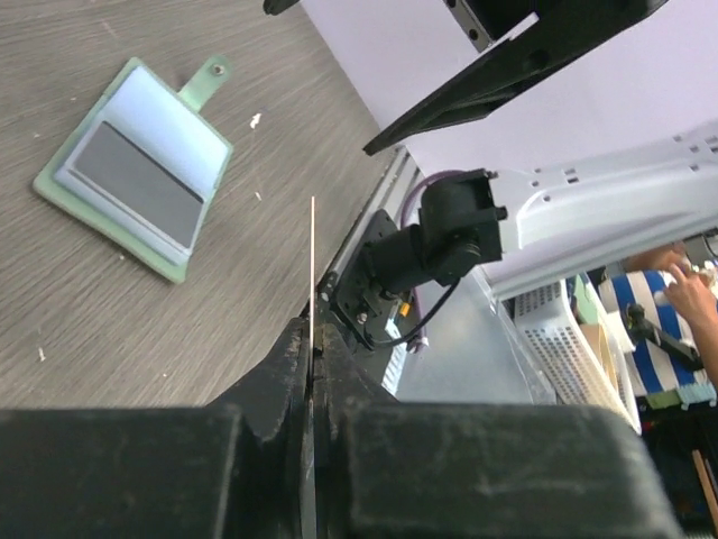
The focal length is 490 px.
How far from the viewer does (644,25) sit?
0.622 metres

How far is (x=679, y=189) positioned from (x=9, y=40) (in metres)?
0.497

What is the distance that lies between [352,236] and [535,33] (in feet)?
1.154

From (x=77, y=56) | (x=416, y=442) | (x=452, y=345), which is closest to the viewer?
(x=416, y=442)

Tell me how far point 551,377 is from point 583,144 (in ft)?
1.375

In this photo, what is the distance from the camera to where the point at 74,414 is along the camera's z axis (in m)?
0.032

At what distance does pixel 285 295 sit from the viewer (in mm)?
405

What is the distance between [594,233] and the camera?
0.766 meters

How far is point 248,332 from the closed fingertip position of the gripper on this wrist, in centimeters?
21.9

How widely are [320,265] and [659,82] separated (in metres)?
0.517

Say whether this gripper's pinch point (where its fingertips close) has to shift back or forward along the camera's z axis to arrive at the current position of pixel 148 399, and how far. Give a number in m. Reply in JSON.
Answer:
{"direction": "forward", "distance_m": 0.122}

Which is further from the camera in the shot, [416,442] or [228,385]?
[228,385]

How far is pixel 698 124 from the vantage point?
2.195ft

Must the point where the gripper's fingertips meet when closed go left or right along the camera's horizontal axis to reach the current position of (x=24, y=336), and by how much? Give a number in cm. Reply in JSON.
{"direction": "left", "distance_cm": 15.1}

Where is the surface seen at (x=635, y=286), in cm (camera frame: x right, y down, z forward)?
(84.5, 5.4, 155.7)

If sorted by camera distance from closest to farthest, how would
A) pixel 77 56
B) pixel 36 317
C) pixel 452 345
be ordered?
pixel 36 317, pixel 77 56, pixel 452 345

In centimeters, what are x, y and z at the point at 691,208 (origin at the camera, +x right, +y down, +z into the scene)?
(27.5, -5.1, 42.6)

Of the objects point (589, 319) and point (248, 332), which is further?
point (589, 319)

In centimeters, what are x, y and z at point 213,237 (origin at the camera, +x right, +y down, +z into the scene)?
(-11.1, -2.4, 36.0)

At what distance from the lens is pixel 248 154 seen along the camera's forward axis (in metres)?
0.437

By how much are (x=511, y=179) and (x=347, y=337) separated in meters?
0.206

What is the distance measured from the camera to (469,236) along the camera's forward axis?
0.445 meters

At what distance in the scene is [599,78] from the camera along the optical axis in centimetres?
66.5

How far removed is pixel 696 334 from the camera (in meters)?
1.203

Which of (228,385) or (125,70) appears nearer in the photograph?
(228,385)

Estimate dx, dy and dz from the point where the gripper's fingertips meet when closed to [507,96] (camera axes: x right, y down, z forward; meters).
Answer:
(0.087, -0.102, 0.092)

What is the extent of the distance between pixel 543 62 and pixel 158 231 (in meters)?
0.232
